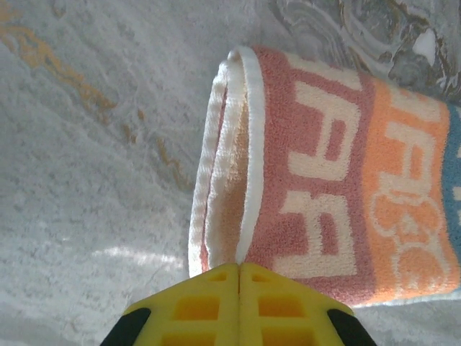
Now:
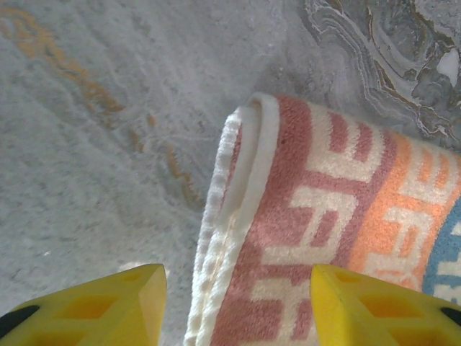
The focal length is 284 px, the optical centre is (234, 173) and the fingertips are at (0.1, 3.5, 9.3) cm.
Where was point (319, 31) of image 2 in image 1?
[291, 23]
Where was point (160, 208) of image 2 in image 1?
[154, 192]
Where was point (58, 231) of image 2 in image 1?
[67, 215]
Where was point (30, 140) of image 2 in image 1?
[38, 138]
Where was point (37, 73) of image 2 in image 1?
[40, 80]
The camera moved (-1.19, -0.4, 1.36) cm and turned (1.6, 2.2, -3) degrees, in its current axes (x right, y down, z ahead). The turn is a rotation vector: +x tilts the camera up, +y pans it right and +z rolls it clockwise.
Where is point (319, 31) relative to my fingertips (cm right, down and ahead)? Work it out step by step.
Match in image 1: (291, 23)
Lens distortion: small
Corrected for the turn = (291, 23) rotated by (-1.6, -2.2, 3) degrees = (286, 37)
Disparity in x = 286 - 319 = -33 px
Pixels from centre = 286 - 234 = 52 px
Depth = (focal length * move right - pixels from centre * move ahead) / disparity = (284 * (-1.19) - 52 * 1.36) / (-33) = (-337.96 - 70.72) / (-33) = -408.68 / (-33) = 12.4 cm
Right of the camera = (x - centre x) * depth / focal length = (319 - 234) * 12.4 / 284 = 3.7 cm
Down from the camera = (y - centre y) * depth / focal length = (31 - 173) * 12.4 / 284 = -6.2 cm
From the fingertips = (right, down, depth) - fingertips = (3.7, -6.2, 12.4) - (0.1, 3.5, 9.3) = (3.6, -9.7, 3.1) cm
Would closing now pinch that exact spot? no
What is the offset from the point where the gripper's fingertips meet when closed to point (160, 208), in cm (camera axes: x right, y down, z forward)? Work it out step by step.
Match in image 1: (154, 192)
Lens distortion: small
Corrected for the turn = (154, 192) rotated by (-1.6, -2.2, 3) degrees = (141, 196)
Disparity in x = 141 - 160 = -19 px
Pixels from centre = 141 - 234 = -93 px
Depth = (focal length * move right - pixels from centre * move ahead) / disparity = (284 * (-1.19) - (-93) * 1.36) / (-19) = (-337.96 - (-126.48)) / (-19) = -211.48 / (-19) = 11.1 cm
Right of the camera = (x - centre x) * depth / focal length = (160 - 234) * 11.1 / 284 = -2.9 cm
Down from the camera = (y - centre y) * depth / focal length = (208 - 173) * 11.1 / 284 = 1.4 cm
From the fingertips = (right, down, depth) - fingertips = (-2.9, 1.4, 11.1) - (0.1, 3.5, 9.3) = (-3.0, -2.1, 1.8) cm
Would closing now pinch that exact spot? no
